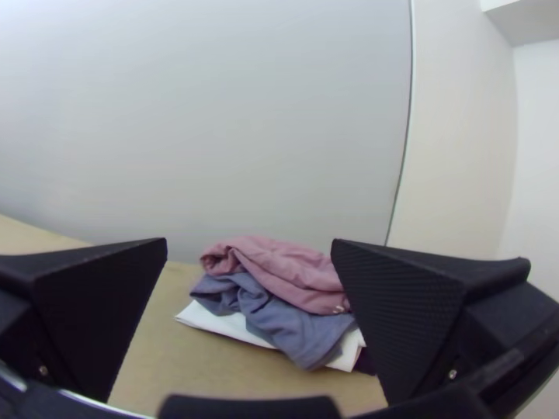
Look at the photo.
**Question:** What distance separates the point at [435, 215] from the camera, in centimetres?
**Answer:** 81.4 centimetres

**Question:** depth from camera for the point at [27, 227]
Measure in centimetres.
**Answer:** 42.0 centimetres

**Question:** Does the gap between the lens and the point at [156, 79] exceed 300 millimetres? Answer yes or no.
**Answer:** Yes

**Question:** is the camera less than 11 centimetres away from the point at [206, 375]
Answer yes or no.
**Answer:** No

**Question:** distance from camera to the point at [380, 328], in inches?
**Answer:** 3.0 inches

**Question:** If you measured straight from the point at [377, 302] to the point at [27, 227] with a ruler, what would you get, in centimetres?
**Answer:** 70.9 centimetres

